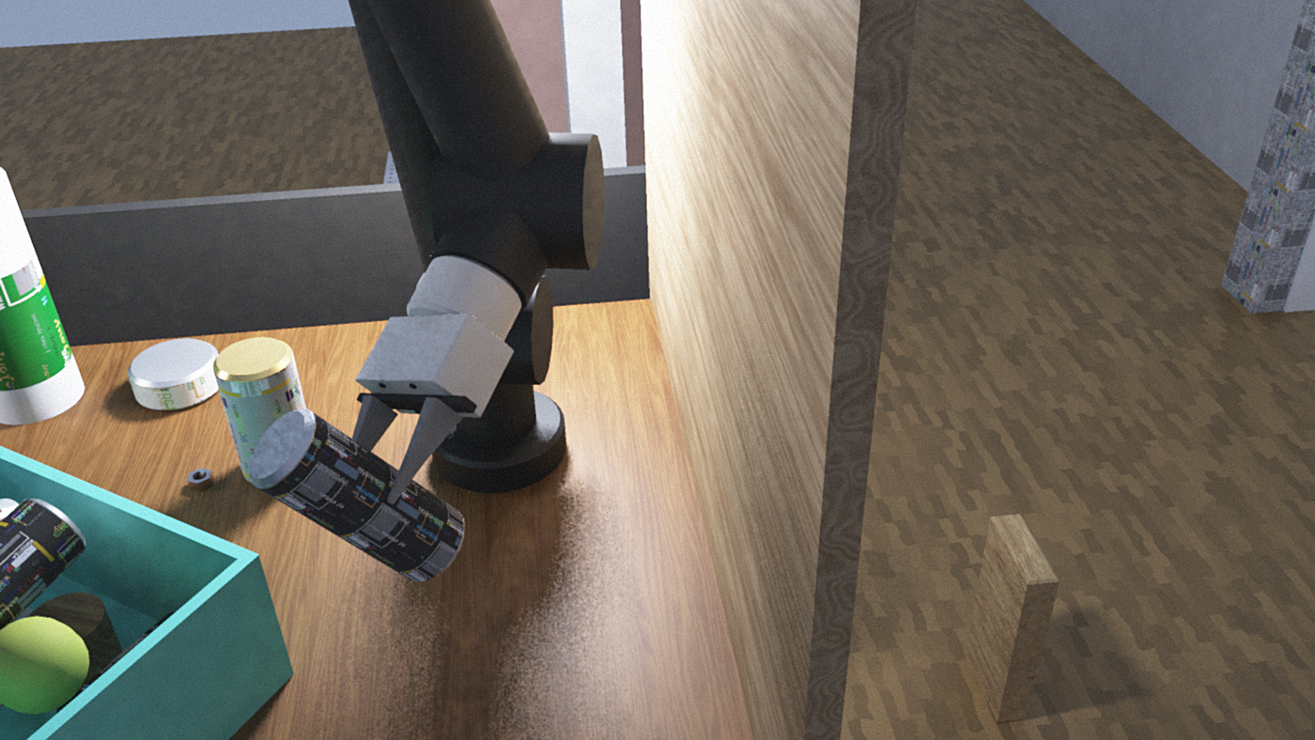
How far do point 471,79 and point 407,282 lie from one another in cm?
65.7

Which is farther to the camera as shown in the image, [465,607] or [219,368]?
[219,368]

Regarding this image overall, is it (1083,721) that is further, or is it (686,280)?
(1083,721)

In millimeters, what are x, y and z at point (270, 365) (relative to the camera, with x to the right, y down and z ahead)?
(-325, -4, 974)

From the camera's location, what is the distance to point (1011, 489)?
2.435m

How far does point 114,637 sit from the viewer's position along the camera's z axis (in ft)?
2.812

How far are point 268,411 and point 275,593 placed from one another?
15.8 cm

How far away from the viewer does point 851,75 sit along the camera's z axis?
0.413 m

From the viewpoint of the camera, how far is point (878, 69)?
1.340 feet

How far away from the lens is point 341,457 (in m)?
0.671

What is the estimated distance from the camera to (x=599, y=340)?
1.220 m

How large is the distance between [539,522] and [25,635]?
1.288 feet

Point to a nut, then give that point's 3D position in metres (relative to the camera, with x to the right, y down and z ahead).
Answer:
(200, 480), at (-0.406, 0.098, 1.027)

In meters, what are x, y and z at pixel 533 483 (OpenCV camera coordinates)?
(-0.110, 0.100, 1.022)

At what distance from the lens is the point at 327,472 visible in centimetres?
66.3

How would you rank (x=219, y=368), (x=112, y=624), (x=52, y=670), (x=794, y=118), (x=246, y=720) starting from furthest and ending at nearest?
(x=219, y=368) > (x=112, y=624) > (x=246, y=720) > (x=52, y=670) > (x=794, y=118)

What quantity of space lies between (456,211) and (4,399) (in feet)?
2.009

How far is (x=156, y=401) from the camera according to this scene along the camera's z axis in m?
1.121
